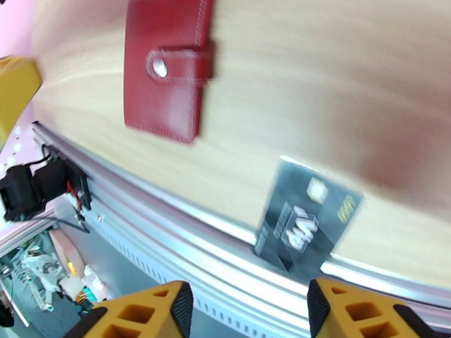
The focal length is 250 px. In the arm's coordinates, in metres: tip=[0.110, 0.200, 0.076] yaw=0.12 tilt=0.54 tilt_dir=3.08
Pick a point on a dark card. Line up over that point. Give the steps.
Dark card: at (310, 211)
Going straight down, the gripper lands at: (311, 209)
Offset right in the picture ≈ 0.000 m
Offset up in the picture ≈ -0.002 m
Picture right, in the arm's axes = (cos(yaw), sin(yaw)) = (cos(0.12), sin(0.12)) = (0.993, 0.120)
Picture up, in the arm's axes = (-sin(yaw), cos(yaw)) = (-0.120, 0.993)
Move = offset right × picture right + offset up × picture up = 0.000 × (0.993, 0.120) + (-0.002) × (-0.120, 0.993) = (0.000, -0.002) m
Goal = tip + move = (0.110, 0.200) + (0.000, -0.002) = (0.110, 0.198) m
Distance to move = √(0.000² + (-0.002)²) = 0.002 m
Lined up to begin with (within 0.02 m)? 0.002 < 0.02, so yes
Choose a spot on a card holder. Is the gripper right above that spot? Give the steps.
Card holder: at (167, 47)
Going straight down, the gripper lands at: (311, 209)
Offset right in the picture ≈ -0.092 m
Offset up in the picture ≈ 0.097 m
Picture right, in the arm's axes = (cos(yaw), sin(yaw)) = (cos(0.12), sin(0.12)) = (0.993, 0.120)
Picture up, in the arm's axes = (-sin(yaw), cos(yaw)) = (-0.120, 0.993)
Move = offset right × picture right + offset up × picture up = -0.092 × (0.993, 0.120) + 0.097 × (-0.120, 0.993) = (-0.103, 0.085) m
Goal = tip + move = (0.110, 0.200) + (-0.103, 0.085) = (0.007, 0.285) m
Distance to move = √((-0.103)² + 0.085²) = 0.134 m
Lined up (within 0.02 m)? 0.134 ≥ 0.02, so no
